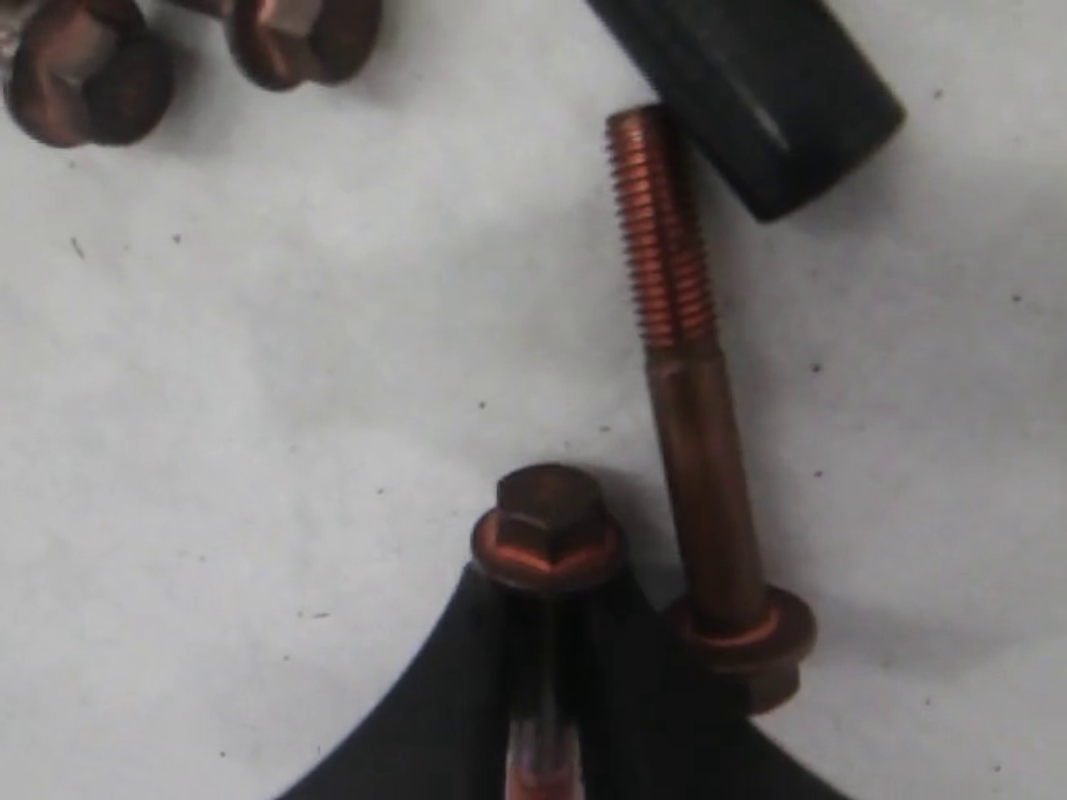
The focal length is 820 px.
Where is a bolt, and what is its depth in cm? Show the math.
Pixel: (751, 629)
Edges: (607, 125), (769, 708)
Size in the image = √((769 - 607)² + (708 - 125)²) = 605 px
Actual size ≈ 7.1 cm
Distance = focal length · actual size / size in the image = 820 · 7.1 / 605 = 9.6 cm
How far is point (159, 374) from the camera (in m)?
0.120
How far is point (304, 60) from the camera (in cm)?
9.0
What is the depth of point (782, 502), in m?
0.110
